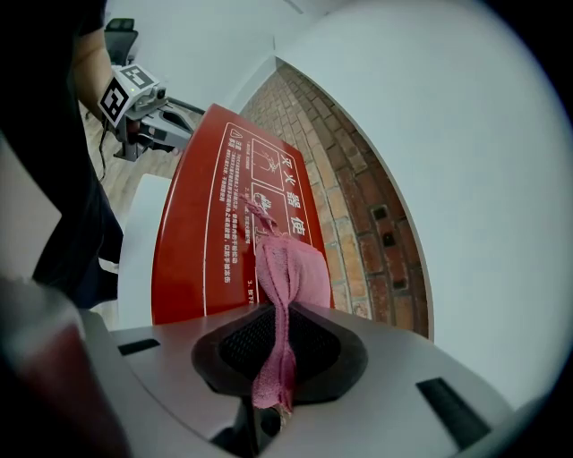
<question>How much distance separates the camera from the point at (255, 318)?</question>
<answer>Roughly 7.6 centimeters from the viewpoint.</answer>
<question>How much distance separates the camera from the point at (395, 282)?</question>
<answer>Roughly 27.7 centimeters from the viewpoint.</answer>
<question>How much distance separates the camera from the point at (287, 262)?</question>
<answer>Roughly 11.0 centimeters from the viewpoint.</answer>
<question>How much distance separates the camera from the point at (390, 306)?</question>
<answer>Roughly 27.2 centimeters from the viewpoint.</answer>
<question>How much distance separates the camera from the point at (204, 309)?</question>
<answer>Roughly 7.7 centimeters from the viewpoint.</answer>
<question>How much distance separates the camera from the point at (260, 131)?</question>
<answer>Roughly 19.0 centimeters from the viewpoint.</answer>
